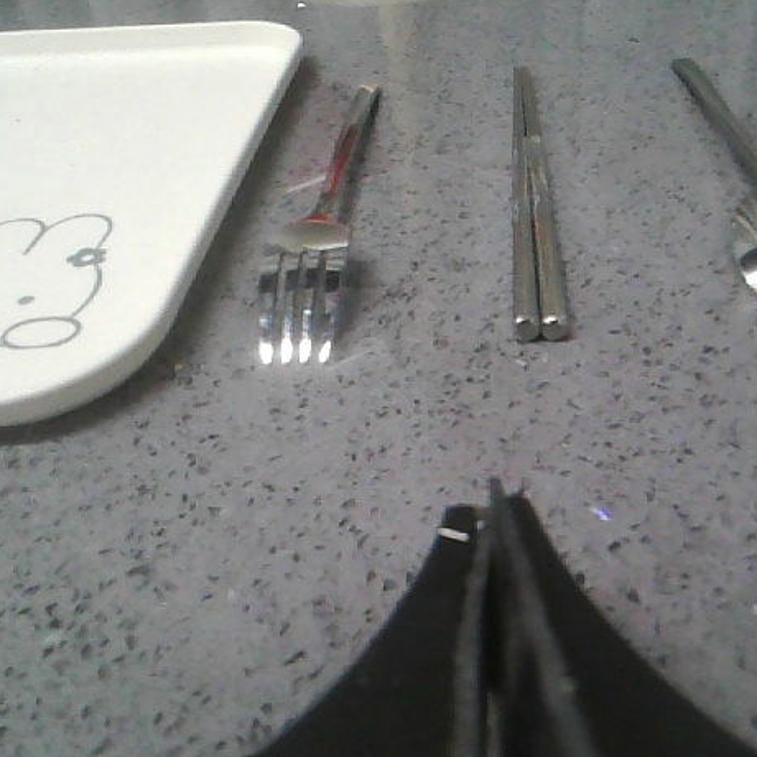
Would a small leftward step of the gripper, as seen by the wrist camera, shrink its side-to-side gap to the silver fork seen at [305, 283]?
yes
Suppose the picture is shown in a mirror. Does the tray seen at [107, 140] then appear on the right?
yes
